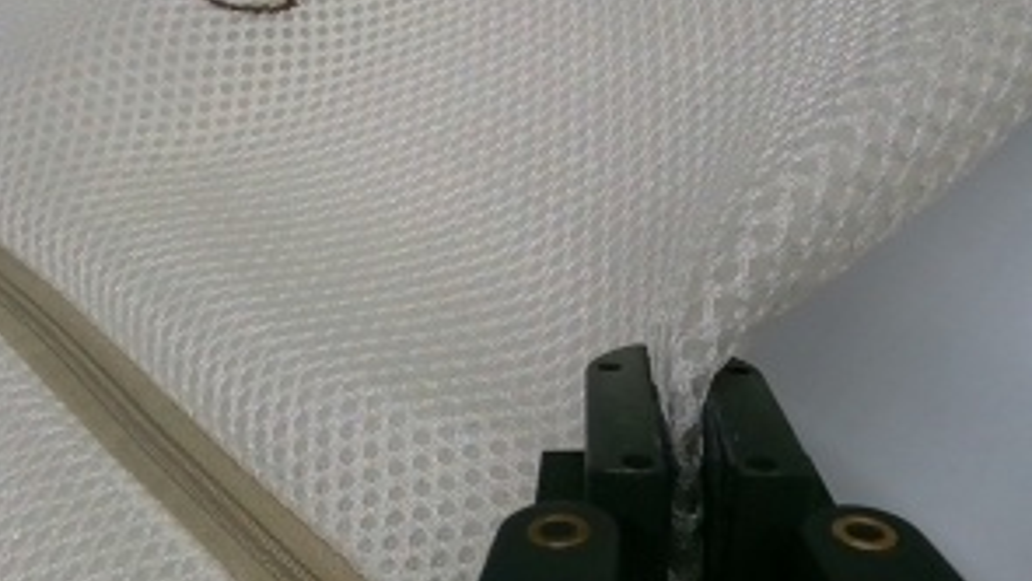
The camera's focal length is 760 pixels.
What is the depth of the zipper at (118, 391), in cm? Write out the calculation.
Real size ≈ 1.7 cm
Opposite edges: (84, 426), (139, 371)
Size in pixels = √((139 − 84)² + (426 − 371)²) = 78 px
Depth = focal length × real size ÷ size in pixels = 760 × 1.7 ÷ 78 = 16.6 cm
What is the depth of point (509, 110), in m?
0.18
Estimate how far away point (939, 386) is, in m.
0.15
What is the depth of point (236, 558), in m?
0.13
